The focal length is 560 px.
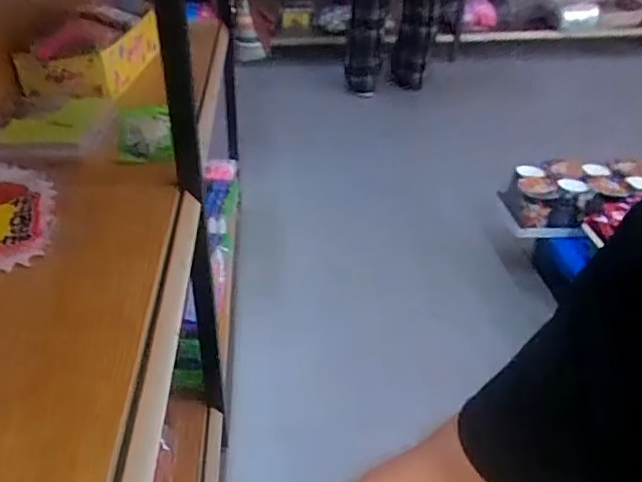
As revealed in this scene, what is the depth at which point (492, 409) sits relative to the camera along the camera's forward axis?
0.391m

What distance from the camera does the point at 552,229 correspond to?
1.380 meters

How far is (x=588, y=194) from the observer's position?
4.424ft

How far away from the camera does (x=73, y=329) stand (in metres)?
0.490

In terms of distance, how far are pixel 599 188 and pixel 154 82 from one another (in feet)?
3.348

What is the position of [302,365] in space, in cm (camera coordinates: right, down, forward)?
(-7.0, 45.2, 203.6)

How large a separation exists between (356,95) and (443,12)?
492 millimetres

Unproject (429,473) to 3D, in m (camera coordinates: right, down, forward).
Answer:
(0.071, 0.153, 0.376)

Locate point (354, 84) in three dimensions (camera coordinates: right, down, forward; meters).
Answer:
(0.137, -0.648, 2.339)

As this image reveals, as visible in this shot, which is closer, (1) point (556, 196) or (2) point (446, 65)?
(1) point (556, 196)

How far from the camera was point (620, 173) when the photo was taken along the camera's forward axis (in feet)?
4.577

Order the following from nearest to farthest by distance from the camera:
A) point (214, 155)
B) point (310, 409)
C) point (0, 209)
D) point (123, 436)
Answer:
point (123, 436) < point (0, 209) < point (214, 155) < point (310, 409)

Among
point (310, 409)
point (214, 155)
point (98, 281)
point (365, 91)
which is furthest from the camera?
point (365, 91)

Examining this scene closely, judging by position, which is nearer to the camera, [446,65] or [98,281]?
[98,281]

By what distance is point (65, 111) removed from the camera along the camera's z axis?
0.800 m

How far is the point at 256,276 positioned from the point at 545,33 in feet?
5.917

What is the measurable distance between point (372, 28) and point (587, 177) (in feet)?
4.231

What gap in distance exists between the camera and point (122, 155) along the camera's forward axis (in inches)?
30.43

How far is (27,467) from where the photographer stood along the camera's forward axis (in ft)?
1.283

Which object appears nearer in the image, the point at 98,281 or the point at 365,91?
the point at 98,281

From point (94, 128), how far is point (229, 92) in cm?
116.4

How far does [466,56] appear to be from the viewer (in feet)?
8.596

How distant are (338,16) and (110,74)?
1647 mm
